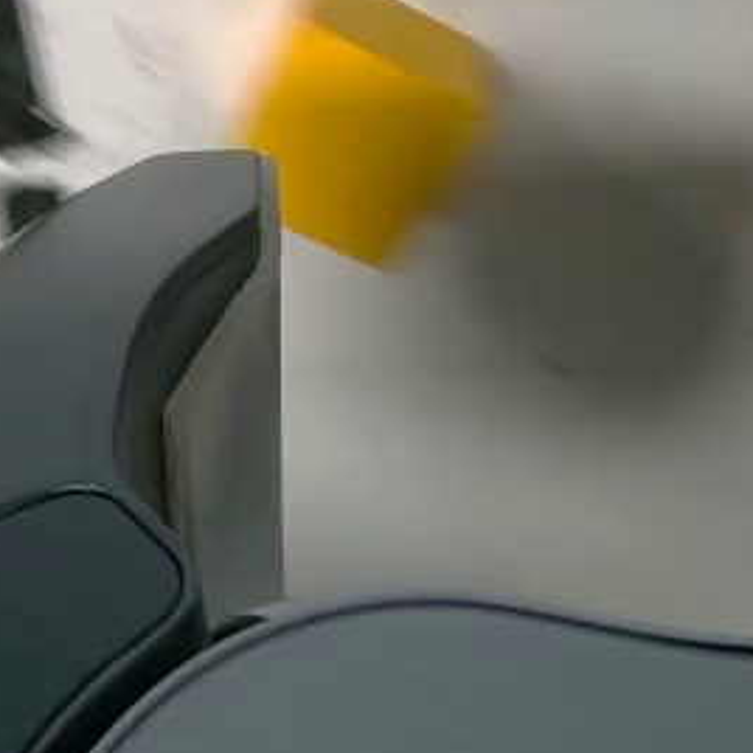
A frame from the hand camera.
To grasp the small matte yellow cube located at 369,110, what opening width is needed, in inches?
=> To fit around the small matte yellow cube located at 369,110, the fingers should spread 1.5 in.
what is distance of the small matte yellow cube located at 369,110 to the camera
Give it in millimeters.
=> Relative to the camera, the small matte yellow cube located at 369,110 sits at a depth of 201 mm.
